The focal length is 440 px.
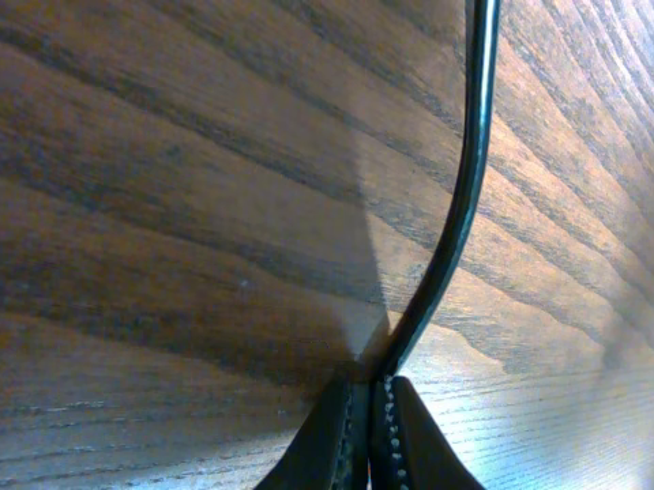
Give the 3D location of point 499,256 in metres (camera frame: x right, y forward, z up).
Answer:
(0.045, 0.111, -0.003)

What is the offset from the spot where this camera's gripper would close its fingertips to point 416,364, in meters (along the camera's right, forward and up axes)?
(0.014, 0.013, 0.004)

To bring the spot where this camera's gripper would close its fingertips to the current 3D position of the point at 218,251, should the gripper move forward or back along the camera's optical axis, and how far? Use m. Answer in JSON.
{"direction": "back", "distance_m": 0.025}

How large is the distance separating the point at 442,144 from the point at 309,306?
0.041 meters

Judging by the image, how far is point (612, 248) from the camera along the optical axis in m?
0.148

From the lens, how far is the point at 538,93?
0.097 meters

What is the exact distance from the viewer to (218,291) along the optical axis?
0.073 metres

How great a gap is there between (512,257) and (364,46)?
7.2cm

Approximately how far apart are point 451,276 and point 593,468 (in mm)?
217

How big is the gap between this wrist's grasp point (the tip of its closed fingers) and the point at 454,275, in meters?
0.036

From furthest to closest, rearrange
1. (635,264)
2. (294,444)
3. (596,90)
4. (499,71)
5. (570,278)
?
1. (635,264)
2. (570,278)
3. (596,90)
4. (499,71)
5. (294,444)

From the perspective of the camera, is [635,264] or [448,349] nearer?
[448,349]

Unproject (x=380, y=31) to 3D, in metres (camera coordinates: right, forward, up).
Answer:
(0.009, 0.071, 0.035)

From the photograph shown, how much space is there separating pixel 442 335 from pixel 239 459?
55mm

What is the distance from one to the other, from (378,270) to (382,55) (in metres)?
0.040

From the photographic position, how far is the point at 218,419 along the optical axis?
0.268 ft

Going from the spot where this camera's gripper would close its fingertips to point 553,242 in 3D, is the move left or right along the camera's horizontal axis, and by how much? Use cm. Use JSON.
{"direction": "right", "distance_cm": 5.8}

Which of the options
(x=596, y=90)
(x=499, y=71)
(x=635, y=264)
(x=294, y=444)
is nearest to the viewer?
(x=294, y=444)

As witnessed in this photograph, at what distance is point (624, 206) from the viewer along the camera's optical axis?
5.56 inches

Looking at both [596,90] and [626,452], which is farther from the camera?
[626,452]

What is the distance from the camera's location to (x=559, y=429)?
182 mm

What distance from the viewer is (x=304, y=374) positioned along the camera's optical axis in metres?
0.089

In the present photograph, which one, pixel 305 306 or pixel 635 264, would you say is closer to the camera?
pixel 305 306

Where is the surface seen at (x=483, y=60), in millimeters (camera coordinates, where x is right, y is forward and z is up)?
(30, 84, 36)

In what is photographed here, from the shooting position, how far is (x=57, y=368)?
64mm

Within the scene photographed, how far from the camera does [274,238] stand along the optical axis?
0.075m
